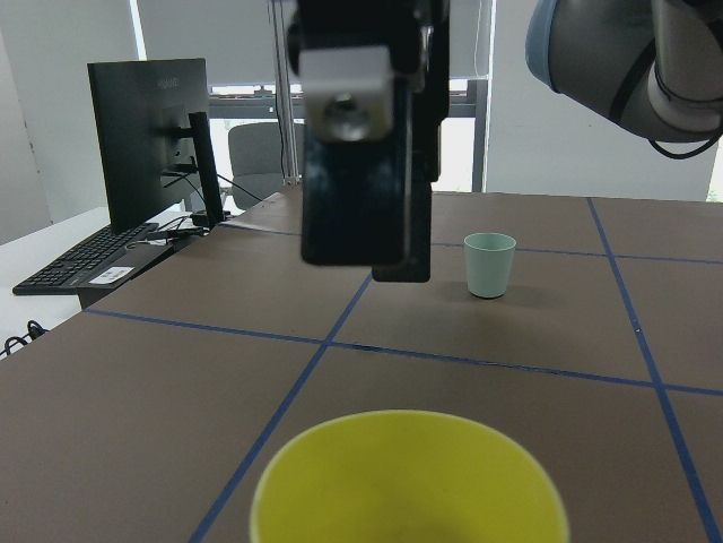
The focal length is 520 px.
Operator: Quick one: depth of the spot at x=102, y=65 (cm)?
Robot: Around 91.6 cm.
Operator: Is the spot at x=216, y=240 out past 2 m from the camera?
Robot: No.
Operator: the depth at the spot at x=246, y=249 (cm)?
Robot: Around 102.3 cm.
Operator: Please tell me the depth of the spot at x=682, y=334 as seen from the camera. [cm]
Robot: Around 70.3 cm.
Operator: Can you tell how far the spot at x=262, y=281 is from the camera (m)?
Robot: Around 0.889 m.
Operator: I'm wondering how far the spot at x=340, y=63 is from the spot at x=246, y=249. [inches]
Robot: Around 37.3 in.
